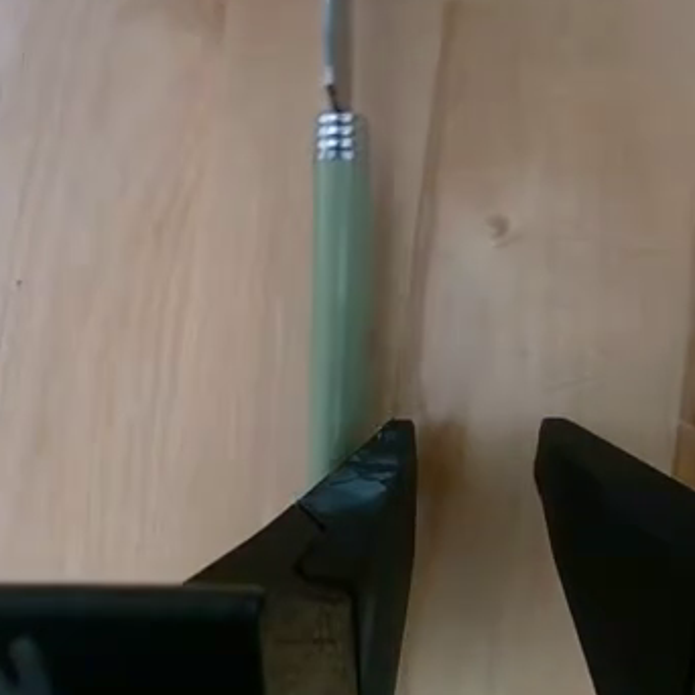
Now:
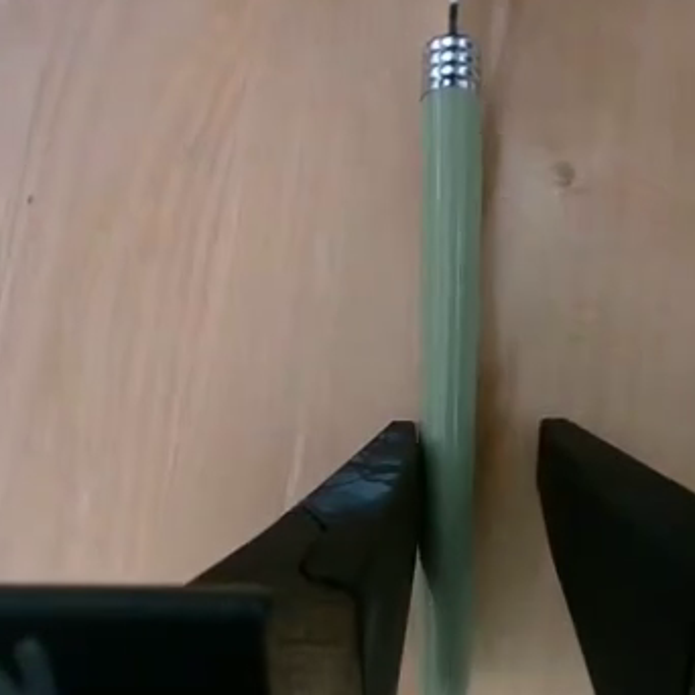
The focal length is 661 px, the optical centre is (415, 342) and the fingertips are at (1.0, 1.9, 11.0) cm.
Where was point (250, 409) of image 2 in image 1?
[219, 462]
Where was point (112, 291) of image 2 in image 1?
[93, 360]
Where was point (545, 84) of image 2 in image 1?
[474, 147]
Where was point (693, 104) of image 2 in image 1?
[612, 154]
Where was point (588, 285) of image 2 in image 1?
[529, 327]
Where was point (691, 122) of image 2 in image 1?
[612, 171]
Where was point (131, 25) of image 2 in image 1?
[101, 125]
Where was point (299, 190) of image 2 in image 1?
[255, 260]
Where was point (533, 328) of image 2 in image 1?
[480, 370]
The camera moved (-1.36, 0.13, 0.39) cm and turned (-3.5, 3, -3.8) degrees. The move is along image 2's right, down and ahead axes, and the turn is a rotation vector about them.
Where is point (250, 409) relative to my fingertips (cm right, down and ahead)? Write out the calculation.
In image 1: (219, 462)
Lens distortion: small
With the camera's turn undone = (219, 462) rotated by (3.5, -3, 3.8) degrees = (176, 408)
Disparity in x = 176 − 250 = -74 px
Pixels from centre = 176 − 415 = -239 px
Depth = (focal length × move right − pixels from centre × move ahead) ÷ disparity = (661 × (-1.36) − (-239) × 0.39) ÷ (-74) = (-898.96 − (-93.21)) ÷ (-74) = -805.75 ÷ (-74) = 10.9 cm
Right of the camera = (x − centre x) × depth ÷ focal length = (250 − 415) × 10.9 ÷ 661 = -2.7 cm
Down from the camera = (y − centre y) × depth ÷ focal length = (409 − 342) × 10.9 ÷ 661 = 1.1 cm
Offset = (right, down, depth) − fingertips = (-2.7, 1.1, 10.9) − (1.0, 1.9, 11.0) = (-3.7, -0.8, -0.1) cm
Would closing now pinch that exact spot? maybe
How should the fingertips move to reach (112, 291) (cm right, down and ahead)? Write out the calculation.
In image 1: (93, 360)
Lens distortion: small
With the camera's turn undone = (93, 360) rotated by (3.5, -3, 3.8) degrees = (49, 296)
Disparity in x = 49 − 112 = -63 px
Pixels from centre = 49 − 415 = -366 px
Depth = (focal length × move right − pixels from centre × move ahead) ÷ disparity = (661 × (-1.36) − (-366) × 0.39) ÷ (-63) = (-898.96 − (-142.74)) ÷ (-63) = -756.22 ÷ (-63) = 12.0 cm
Right of the camera = (x − centre x) × depth ÷ focal length = (112 − 415) × 12.0 ÷ 661 = -5.5 cm
Down from the camera = (y − centre y) × depth ÷ focal length = (291 − 342) × 12.0 ÷ 661 = -0.9 cm
Offset = (right, down, depth) − fingertips = (-5.5, -0.9, 12.0) − (1.0, 1.9, 11.0) = (-6.5, -2.8, 1.0) cm
Would closing now pinch that exact spot? no
